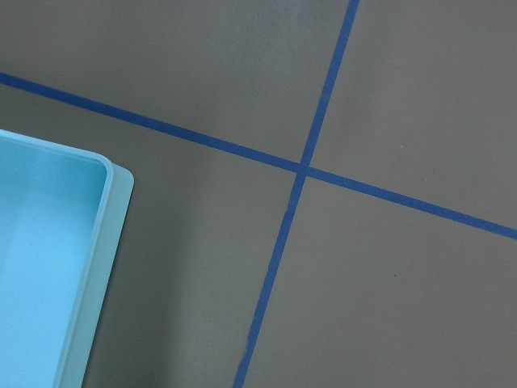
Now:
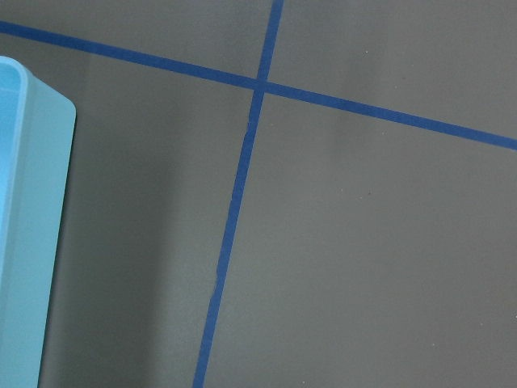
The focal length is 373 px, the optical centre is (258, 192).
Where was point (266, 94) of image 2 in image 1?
[307, 178]
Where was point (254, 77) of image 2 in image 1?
[298, 161]
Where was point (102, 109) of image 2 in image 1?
[157, 180]
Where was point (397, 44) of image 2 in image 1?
[430, 141]
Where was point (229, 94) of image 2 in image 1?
[273, 175]
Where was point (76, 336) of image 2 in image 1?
out of view
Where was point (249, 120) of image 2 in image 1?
[289, 200]
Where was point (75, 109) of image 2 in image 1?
[133, 179]
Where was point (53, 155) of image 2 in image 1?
[114, 226]
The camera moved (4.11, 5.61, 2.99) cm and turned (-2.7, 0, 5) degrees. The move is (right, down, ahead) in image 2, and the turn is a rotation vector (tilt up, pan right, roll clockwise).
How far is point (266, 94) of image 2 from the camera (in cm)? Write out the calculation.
Same point in image 1: (307, 178)
Lens distortion: small
Without the rotation = (307, 178) rotated by (2.7, 0, -5) degrees = (305, 156)
Disparity in y = 156 - 94 = 62 px
Pixels from centre = 156 - 192 = -36 px
Depth = (focal length * move down - pixels from centre * move ahead) / disparity = (373 * 5.61 - (-36) * 2.99) / 62 = (2092.53 - (-107.64)) / 62 = 2200.17 / 62 = 35.5 cm
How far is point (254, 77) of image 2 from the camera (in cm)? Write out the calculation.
Same point in image 1: (298, 161)
Lens distortion: small
Without the rotation = (298, 161) rotated by (2.7, 0, -5) degrees = (295, 140)
Disparity in y = 140 - 77 = 63 px
Pixels from centre = 140 - 192 = -52 px
Depth = (focal length * move down - pixels from centre * move ahead) / disparity = (373 * 5.61 - (-52) * 2.99) / 63 = (2092.53 - (-155.48)) / 63 = 2248.01 / 63 = 35.7 cm
